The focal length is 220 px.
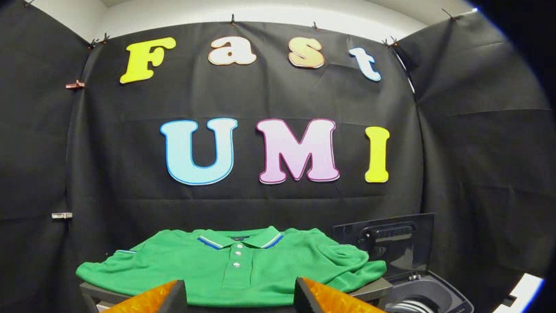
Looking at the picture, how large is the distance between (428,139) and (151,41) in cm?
162.6

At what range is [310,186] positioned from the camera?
0.958 metres

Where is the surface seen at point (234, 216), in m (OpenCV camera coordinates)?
(-0.175, 0.280, 0.868)

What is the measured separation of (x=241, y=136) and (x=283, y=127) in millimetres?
190

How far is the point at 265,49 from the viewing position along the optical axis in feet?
3.384

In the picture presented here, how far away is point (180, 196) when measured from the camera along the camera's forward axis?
81.9cm

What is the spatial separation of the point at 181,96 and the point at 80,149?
0.537 metres

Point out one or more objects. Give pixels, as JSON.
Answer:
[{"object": "shirt", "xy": [235, 265]}, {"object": "washer", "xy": [425, 303]}]

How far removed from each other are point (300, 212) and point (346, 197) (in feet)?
0.771

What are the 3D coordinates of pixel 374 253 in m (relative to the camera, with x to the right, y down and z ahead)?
(0.284, 0.293, 0.523)

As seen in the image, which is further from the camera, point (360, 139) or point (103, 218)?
point (360, 139)

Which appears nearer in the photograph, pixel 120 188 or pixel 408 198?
pixel 120 188

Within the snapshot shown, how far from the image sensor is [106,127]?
0.759 meters

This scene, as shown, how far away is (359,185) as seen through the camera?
3.272 ft

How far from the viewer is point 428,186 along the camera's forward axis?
1.013 metres

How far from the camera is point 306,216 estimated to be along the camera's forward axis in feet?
3.060

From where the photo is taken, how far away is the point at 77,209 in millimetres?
627
